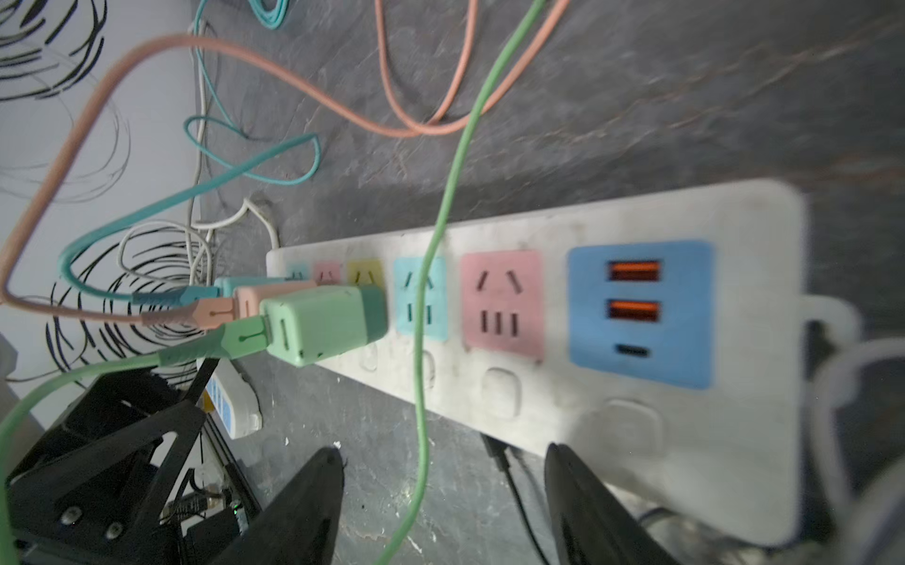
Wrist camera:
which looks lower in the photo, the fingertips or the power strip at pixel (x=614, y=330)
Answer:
The fingertips are lower in the photo.
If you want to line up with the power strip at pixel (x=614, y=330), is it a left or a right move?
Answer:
Right for the power strip at pixel (x=614, y=330).
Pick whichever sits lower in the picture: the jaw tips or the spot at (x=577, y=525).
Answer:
The spot at (x=577, y=525) is lower in the picture.
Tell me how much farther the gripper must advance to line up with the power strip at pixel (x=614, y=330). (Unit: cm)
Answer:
Approximately 1.1 cm.
